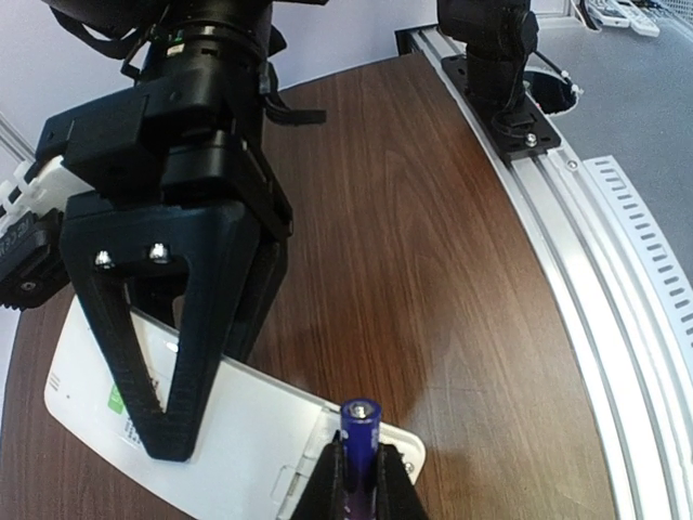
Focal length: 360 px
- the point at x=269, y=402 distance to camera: 9.9cm.
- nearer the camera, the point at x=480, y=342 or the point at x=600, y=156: The point at x=480, y=342.
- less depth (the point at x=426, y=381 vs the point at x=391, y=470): The point at x=391, y=470.
